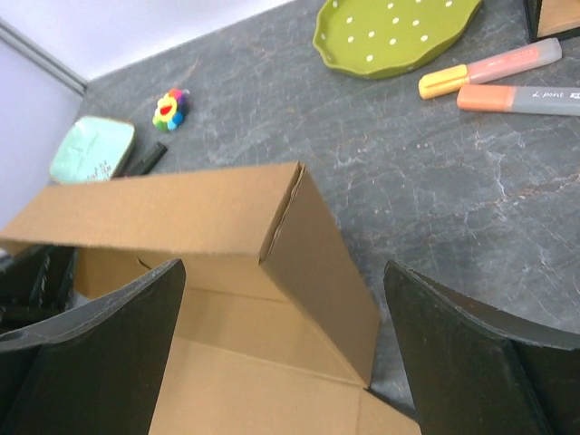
### Along the viewing direction, how far away is the paper box @ 273,352 in m? A rough figure will do. Number only.
0.33

### The paper box @ 273,352 right of the gripper? True or false?
False.

### How far is it, along the gripper's heading, from the fingertips to the marker @ 540,53 in m? A rough figure will do. Number only.
0.23

### Which direction and how far sideways to align the fingertips with the marker @ 540,53 in m? A rough figure will do. Number only. Positive means right.
0.23

